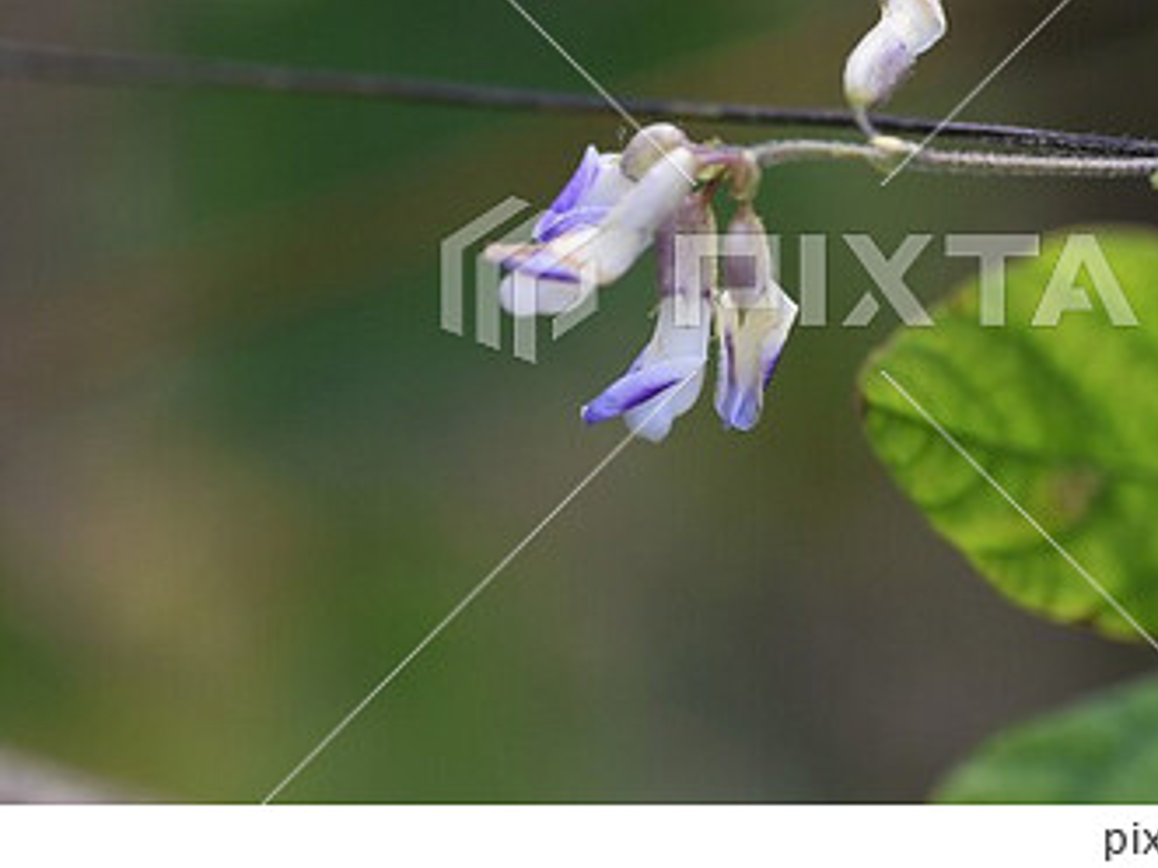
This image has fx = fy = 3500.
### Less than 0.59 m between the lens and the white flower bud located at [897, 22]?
Yep.

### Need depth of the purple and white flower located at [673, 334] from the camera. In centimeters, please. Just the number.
24.8

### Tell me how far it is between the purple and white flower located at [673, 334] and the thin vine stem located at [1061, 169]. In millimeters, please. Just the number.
32

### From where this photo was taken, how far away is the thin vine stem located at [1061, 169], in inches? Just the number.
9.2

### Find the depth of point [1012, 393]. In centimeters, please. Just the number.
28.7

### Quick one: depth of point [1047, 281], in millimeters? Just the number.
291

